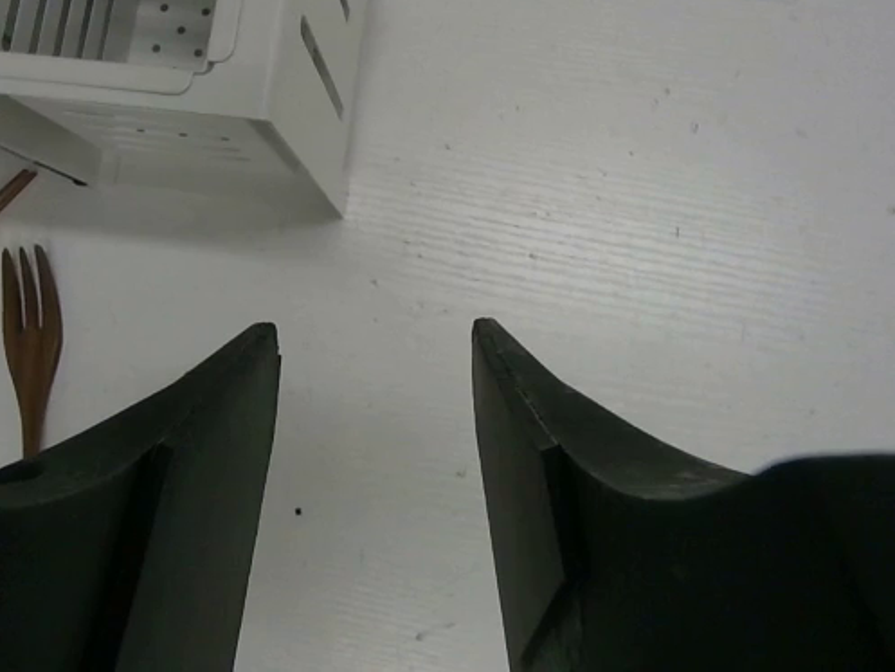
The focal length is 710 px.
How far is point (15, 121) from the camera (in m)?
0.226
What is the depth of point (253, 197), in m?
0.296
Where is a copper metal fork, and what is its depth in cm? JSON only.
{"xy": [33, 325], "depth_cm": 29.0}
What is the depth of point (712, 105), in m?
0.294
